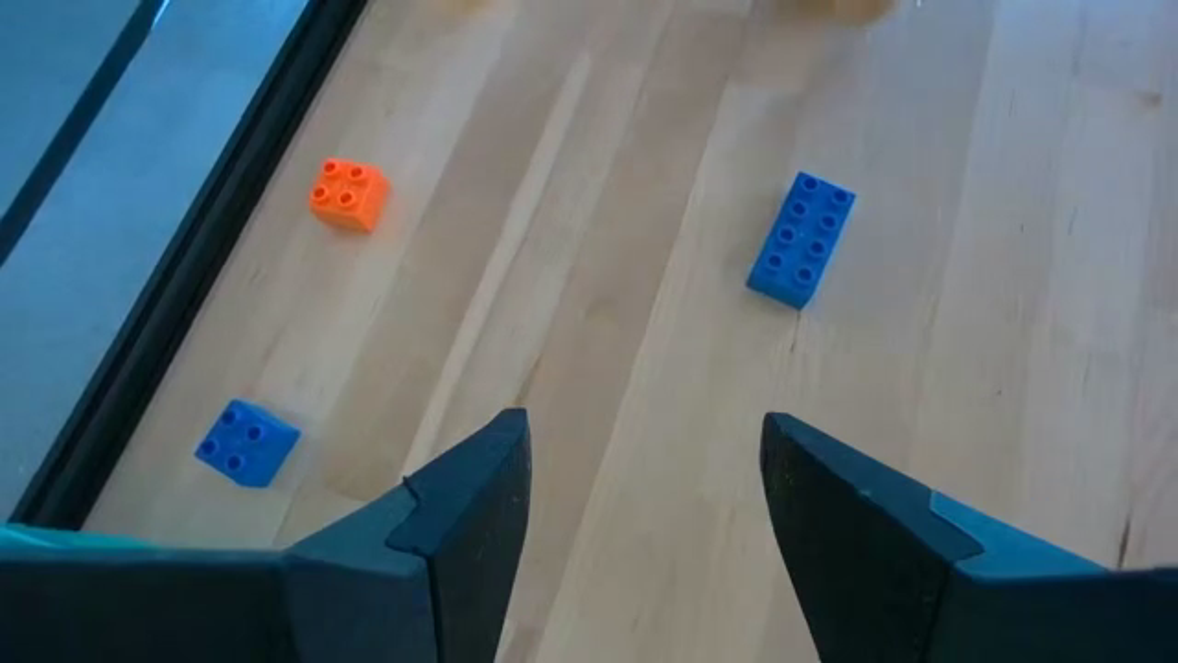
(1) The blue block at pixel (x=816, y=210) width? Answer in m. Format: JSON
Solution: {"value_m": 0.031}
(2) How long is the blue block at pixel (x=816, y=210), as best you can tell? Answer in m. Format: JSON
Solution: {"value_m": 0.067}
